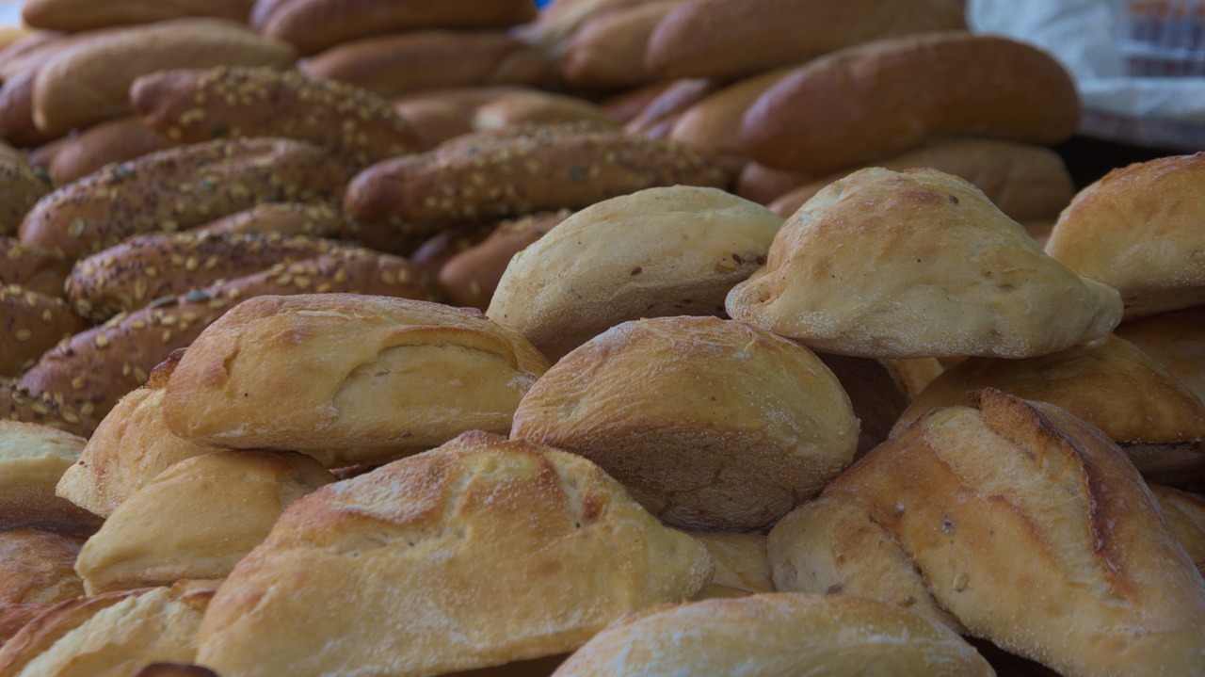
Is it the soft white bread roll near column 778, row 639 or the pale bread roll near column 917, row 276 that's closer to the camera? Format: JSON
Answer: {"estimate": "soft white bread roll"}
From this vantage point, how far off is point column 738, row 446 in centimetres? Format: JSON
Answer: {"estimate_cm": 49.3}
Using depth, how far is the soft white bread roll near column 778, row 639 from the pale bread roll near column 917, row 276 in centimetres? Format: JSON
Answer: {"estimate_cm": 15.4}
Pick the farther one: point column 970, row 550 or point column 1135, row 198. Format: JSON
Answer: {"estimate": "point column 1135, row 198"}
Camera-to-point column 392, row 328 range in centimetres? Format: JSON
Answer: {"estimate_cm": 54.1}
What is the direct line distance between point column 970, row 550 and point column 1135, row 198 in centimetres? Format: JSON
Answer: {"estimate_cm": 17.4}
